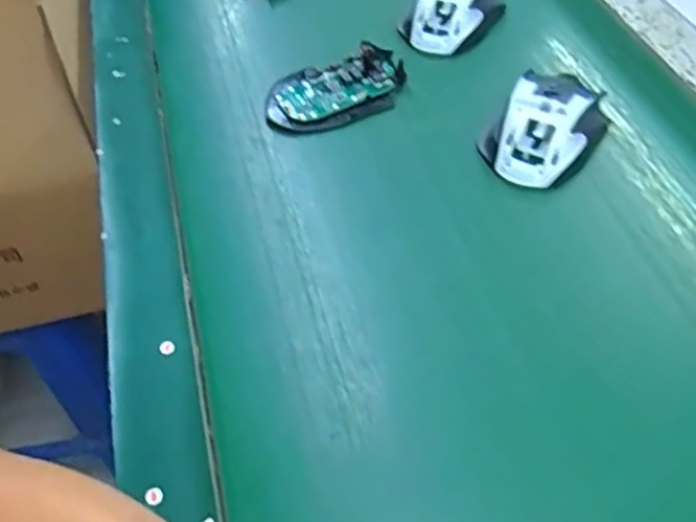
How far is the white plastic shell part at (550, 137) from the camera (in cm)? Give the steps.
Opposite edges: (578, 77), (511, 185)
Real size ≈ 9.0 cm
Size in the image = sqrt((578 - 511)^2 + (185 - 77)^2) = 127 px
Focal length ≈ 700 px
Depth = focal length * real size / size in the image = 700 * 9.0 / 127 = 49.6 cm
